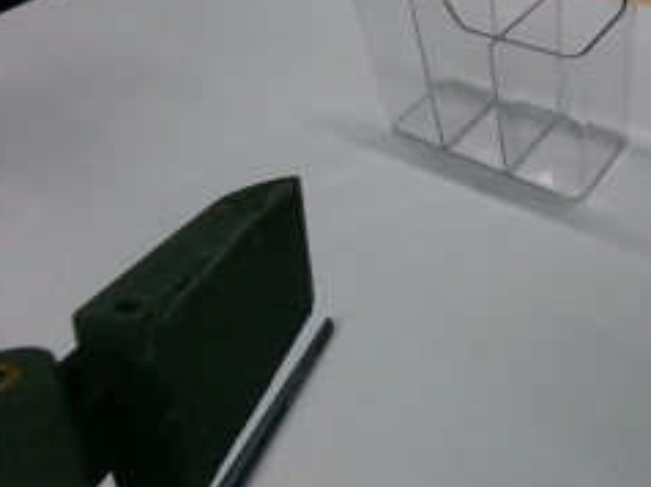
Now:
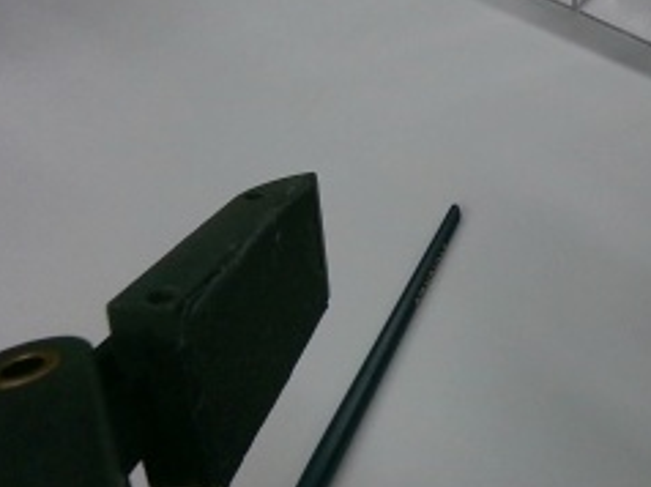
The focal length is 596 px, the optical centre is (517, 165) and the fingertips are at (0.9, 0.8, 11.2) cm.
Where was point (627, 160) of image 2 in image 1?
[478, 270]
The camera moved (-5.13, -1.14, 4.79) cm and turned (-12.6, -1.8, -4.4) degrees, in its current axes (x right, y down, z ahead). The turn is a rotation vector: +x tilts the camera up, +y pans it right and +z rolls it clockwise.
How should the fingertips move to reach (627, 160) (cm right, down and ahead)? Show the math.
In image 1: (478, 270)
Lens distortion: small
Corrected for the turn = (478, 270) rotated by (12.6, 1.8, 4.4) degrees = (494, 135)
Disparity in x = 494 - 627 = -133 px
Pixels from centre = 494 - 517 = -23 px
Depth = (focal length * move right - pixels from centre * move ahead) / disparity = (596 * (-5.13) - (-23) * 4.79) / (-133) = (-3057.48 - (-110.17)) / (-133) = -2947.31 / (-133) = 22.2 cm
Right of the camera = (x - centre x) * depth / focal length = (627 - 517) * 22.2 / 596 = 4.1 cm
Down from the camera = (y - centre y) * depth / focal length = (160 - 165) * 22.2 / 596 = -0.2 cm
Offset = (right, down, depth) - fingertips = (4.1, -0.2, 22.2) - (0.9, 0.8, 11.2) = (3.2, -1.0, 11.0) cm
Would the fingertips close on that exact spot? no
